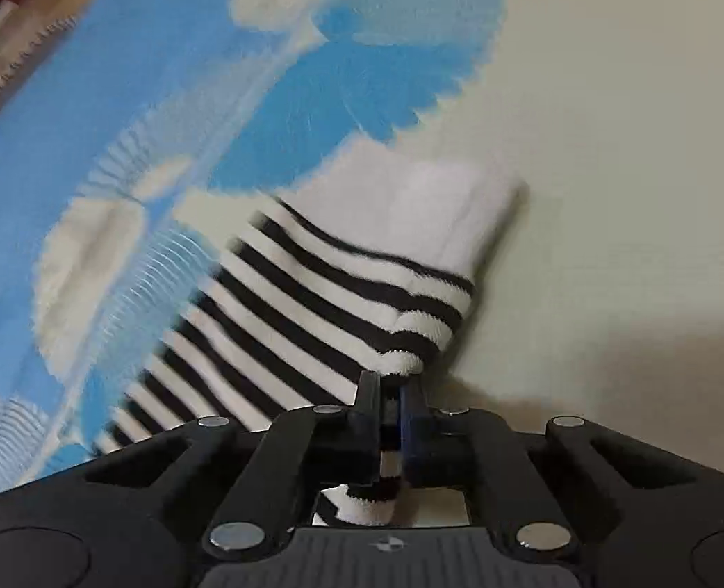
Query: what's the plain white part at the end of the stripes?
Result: It's a plain white cuff.
Query: Estimate depth: the outstretched sleeve at (342, 298). (in centimeters)
Result: Depth: 21.4 centimetres.
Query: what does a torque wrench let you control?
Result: how tight a bolt gets
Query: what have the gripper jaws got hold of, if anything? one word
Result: fabric
Query: Is it the spot at pixel (117, 9) or the spot at pixel (513, 121) that's farther from the camera?
Result: The more distant is the spot at pixel (117, 9).
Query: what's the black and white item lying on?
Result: a blue and cream printed cloth
Query: What's the depth to the spot at pixel (199, 475)? (in centimeters)
Result: Approximately 7.5 centimetres.
